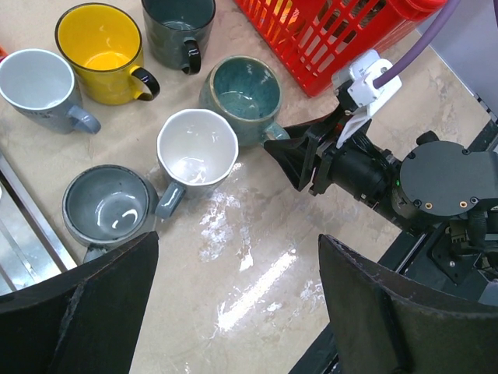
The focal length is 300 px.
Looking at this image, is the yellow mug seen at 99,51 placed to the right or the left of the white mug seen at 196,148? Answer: left
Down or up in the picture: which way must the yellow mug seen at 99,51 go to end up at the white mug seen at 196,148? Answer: down
